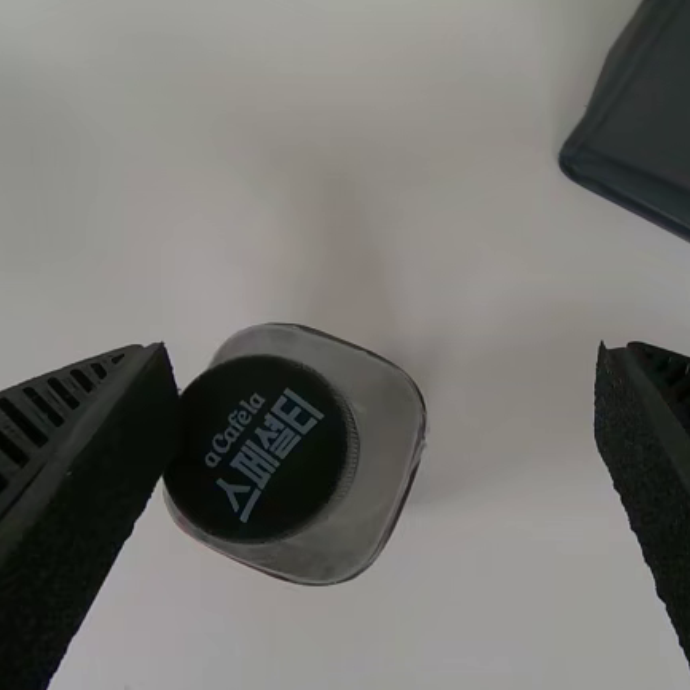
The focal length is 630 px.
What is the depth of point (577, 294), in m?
0.305
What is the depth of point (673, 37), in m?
0.216
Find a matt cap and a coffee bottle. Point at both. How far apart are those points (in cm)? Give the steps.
Matt cap: pixel (263, 485), depth ≈ 12.1 cm
Coffee bottle: pixel (392, 421), depth ≈ 16.5 cm
Gap across the image ≈ 2.3 cm
Depth gap = 16.5 - 12.1 = 4.4 cm
Straight-line distance = √(gap across the image² + depth gap²) = √(2.3² + 4.4²) = 5.0 cm
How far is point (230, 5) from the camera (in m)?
0.318
